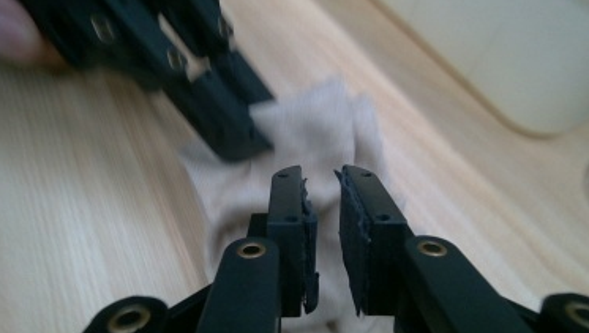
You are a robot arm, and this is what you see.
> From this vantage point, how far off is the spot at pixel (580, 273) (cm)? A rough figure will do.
16 centimetres
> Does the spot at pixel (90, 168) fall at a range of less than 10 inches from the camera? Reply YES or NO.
YES
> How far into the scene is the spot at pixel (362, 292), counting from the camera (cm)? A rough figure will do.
8 centimetres
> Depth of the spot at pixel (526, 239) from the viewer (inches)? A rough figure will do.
6 inches
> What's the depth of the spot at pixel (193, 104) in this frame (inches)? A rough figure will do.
5 inches
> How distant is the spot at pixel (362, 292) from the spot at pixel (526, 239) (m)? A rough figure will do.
0.13 metres
